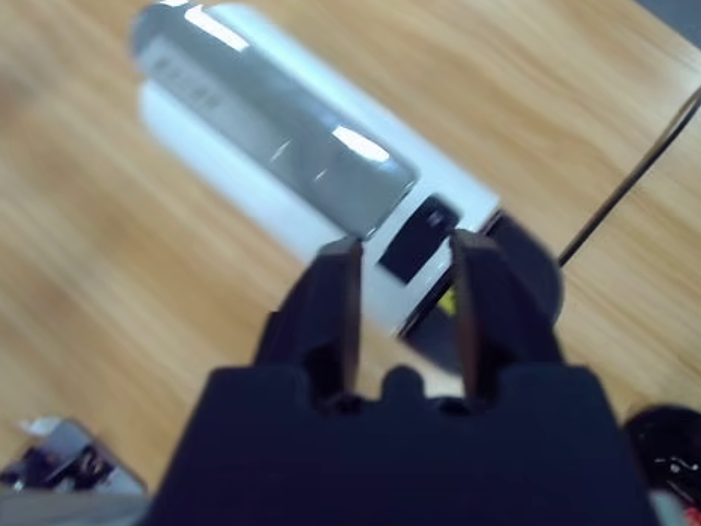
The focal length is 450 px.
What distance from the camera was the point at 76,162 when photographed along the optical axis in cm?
49.5

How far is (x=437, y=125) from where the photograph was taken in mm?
450

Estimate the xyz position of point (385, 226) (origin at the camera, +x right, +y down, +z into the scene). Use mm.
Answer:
(18, -18, 225)

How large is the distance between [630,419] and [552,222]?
0.203m

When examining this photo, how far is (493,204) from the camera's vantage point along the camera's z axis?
0.785ft

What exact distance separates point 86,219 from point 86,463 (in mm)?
235

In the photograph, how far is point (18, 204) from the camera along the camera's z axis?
0.498 m

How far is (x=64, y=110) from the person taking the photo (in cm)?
50.2

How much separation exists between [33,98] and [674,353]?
27.72 inches

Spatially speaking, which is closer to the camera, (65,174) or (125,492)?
(125,492)

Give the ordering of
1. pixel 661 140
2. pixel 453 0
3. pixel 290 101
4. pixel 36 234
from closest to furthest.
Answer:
1. pixel 290 101
2. pixel 661 140
3. pixel 453 0
4. pixel 36 234

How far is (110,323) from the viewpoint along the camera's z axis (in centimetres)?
47.4

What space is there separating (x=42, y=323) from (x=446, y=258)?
1.457 feet

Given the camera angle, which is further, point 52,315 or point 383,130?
point 52,315

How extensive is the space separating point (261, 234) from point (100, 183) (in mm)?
176

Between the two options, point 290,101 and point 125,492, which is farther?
point 125,492

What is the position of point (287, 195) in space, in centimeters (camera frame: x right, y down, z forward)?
(-3.3, -3.6, 24.0)

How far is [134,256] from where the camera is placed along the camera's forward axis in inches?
18.81

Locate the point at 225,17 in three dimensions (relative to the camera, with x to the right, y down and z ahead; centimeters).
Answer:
(-6.7, -13.3, 25.0)

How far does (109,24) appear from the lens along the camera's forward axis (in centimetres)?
50.4

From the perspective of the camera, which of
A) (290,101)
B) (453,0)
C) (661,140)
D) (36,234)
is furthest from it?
(36,234)

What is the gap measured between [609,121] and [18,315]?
628 mm

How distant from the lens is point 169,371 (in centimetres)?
46.2
